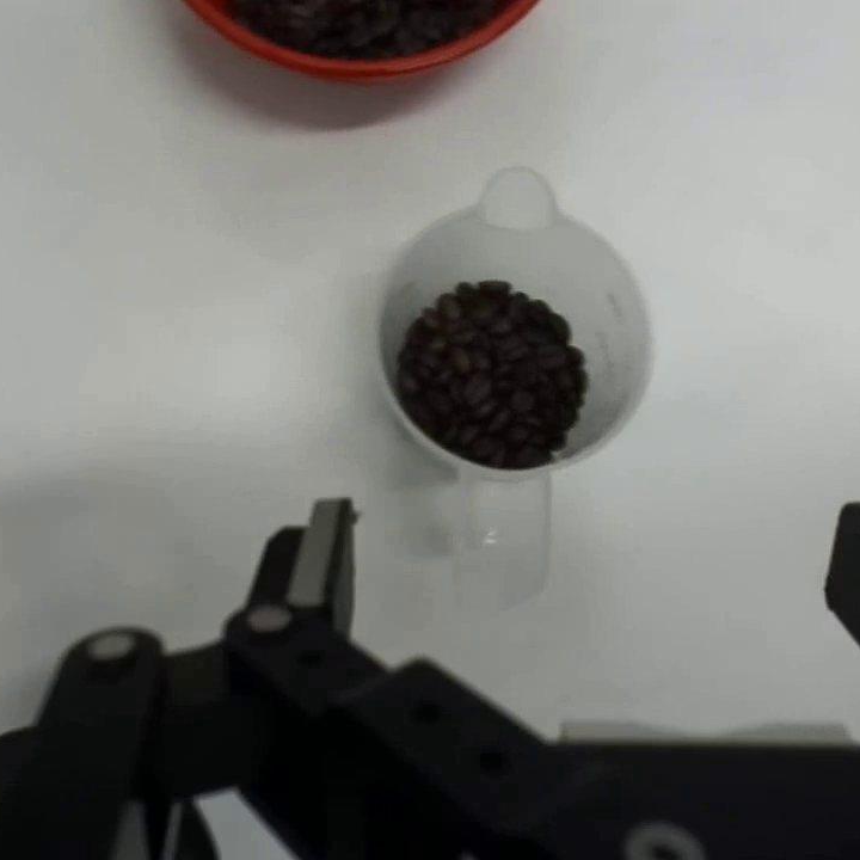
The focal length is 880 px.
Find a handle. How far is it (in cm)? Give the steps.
Location: (504, 505)
Opposite edges: (456, 542), (548, 542)
Apparent size = 548 − 456 = 92 px
Actual size ≈ 3.6 cm
Distance from the camera = focal length × actual size / apparent size = 880 × 3.6 / 92 = 34.4 cm
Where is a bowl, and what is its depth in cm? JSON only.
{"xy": [341, 69], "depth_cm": 31.4}
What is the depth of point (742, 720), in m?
0.33
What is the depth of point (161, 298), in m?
0.36
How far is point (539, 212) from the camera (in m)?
0.37
